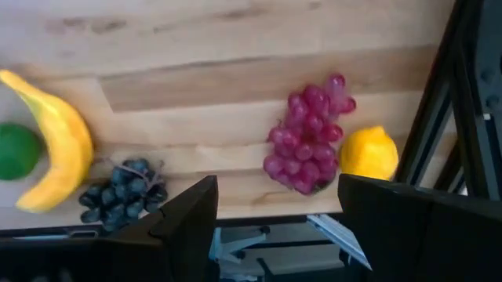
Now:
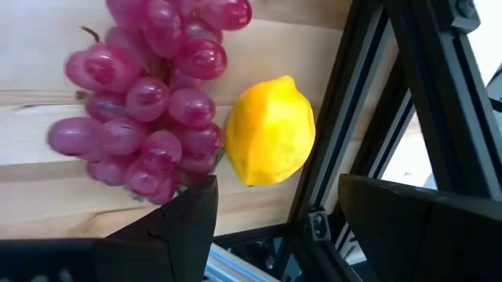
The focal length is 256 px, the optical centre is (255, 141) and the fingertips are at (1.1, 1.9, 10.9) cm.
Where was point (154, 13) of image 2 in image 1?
[311, 121]
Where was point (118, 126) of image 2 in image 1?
[292, 162]
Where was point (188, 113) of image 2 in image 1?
[323, 155]
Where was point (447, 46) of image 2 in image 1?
[478, 127]
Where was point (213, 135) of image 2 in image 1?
[334, 164]
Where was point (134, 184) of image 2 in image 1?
[296, 186]
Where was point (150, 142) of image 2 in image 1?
[304, 168]
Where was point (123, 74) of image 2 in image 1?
[296, 143]
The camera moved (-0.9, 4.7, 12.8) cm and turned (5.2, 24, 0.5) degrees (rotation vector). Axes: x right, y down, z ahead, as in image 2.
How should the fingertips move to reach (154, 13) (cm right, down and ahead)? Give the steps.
Same point in image 1: (311, 121)
Lens distortion: small
Corrected for the turn = (311, 121) rotated by (-5.2, -24, -0.5) degrees = (202, 145)
Disparity in y = 145 - 13 = 132 px
Pixels from centre = 145 - 141 = 4 px
Depth = (focal length * move down - pixels from centre * move ahead) / disparity = (256 * 4.7 - 4 * 12.8) / 132 = (1203.2 - 51.2) / 132 = 1152 / 132 = 8.7 cm
Right of the camera = (x - centre x) * depth / focal length = (154 - 255) * 8.7 / 256 = -3.4 cm
Down from the camera = (y - centre y) * depth / focal length = (13 - 141) * 8.7 / 256 = -4.3 cm
Offset = (right, down, depth) - fingertips = (-3.4, -4.3, 8.7) - (1.1, 1.9, 10.9) = (-4.5, -6.2, -2.2) cm
Between the fingers? no
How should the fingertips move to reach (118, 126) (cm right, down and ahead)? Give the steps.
Same point in image 1: (292, 162)
Lens distortion: small
Corrected for the turn = (292, 162) rotated by (-5.2, -24, -0.5) degrees = (183, 187)
Disparity in x = 183 - 118 = 65 px
Pixels from centre = 183 - 255 = -72 px
Depth = (focal length * move right - pixels from centre * move ahead) / disparity = (256 * (-0.9) - (-72) * 12.8) / 65 = (-230.4 - (-921.6)) / 65 = 691.2 / 65 = 10.6 cm
Right of the camera = (x - centre x) * depth / focal length = (118 - 255) * 10.6 / 256 = -5.7 cm
Down from the camera = (y - centre y) * depth / focal length = (126 - 141) * 10.6 / 256 = -0.6 cm
Offset = (right, down, depth) - fingertips = (-5.7, -0.6, 10.6) - (1.1, 1.9, 10.9) = (-6.8, -2.5, -0.3) cm
Between the fingers? no
